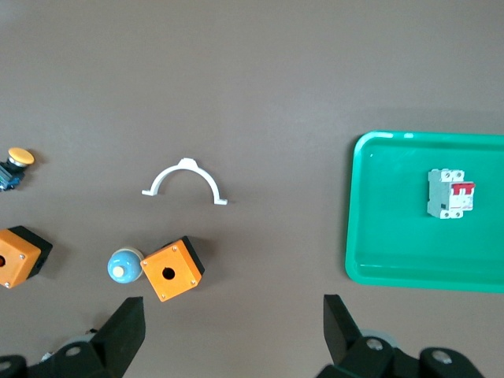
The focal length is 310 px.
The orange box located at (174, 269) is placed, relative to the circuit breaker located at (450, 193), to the left in this shot.
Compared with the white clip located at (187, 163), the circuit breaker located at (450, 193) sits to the right in the photo.
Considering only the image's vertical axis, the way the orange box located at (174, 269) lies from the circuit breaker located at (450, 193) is down.
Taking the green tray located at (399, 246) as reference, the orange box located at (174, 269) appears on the left side in the photo.
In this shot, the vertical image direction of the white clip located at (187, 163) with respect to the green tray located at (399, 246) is up.
